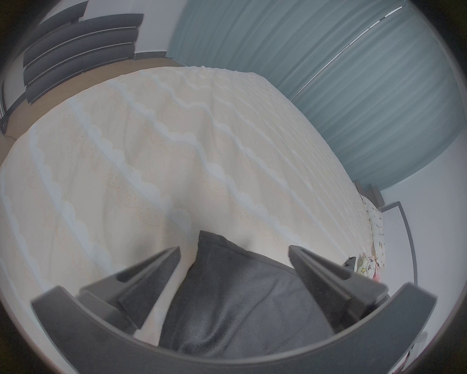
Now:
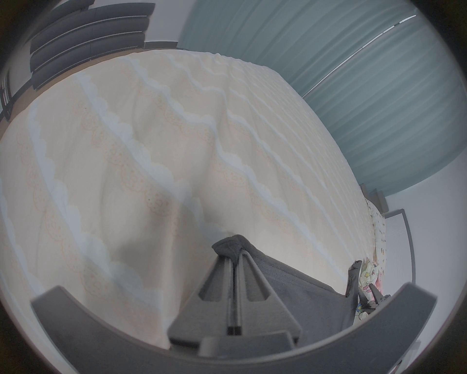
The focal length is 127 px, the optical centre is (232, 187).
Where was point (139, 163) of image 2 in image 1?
[132, 183]
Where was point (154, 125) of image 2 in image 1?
[143, 148]
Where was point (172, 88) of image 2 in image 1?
[157, 110]
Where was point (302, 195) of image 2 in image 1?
[284, 199]
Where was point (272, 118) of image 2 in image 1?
[255, 127]
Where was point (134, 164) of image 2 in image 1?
[128, 185]
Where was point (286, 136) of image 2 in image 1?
[269, 143]
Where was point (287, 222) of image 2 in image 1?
[268, 225]
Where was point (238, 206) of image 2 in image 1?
[218, 214]
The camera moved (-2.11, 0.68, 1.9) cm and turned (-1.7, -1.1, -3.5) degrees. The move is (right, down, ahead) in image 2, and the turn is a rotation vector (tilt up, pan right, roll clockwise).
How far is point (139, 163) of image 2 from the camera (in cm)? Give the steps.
In image 1: (132, 183)
Lens distortion: too large to triangulate
Depth ~ 8.9 cm
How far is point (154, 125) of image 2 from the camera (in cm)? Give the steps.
In image 1: (143, 148)
Lens distortion: too large to triangulate
Depth ~ 10.6 cm
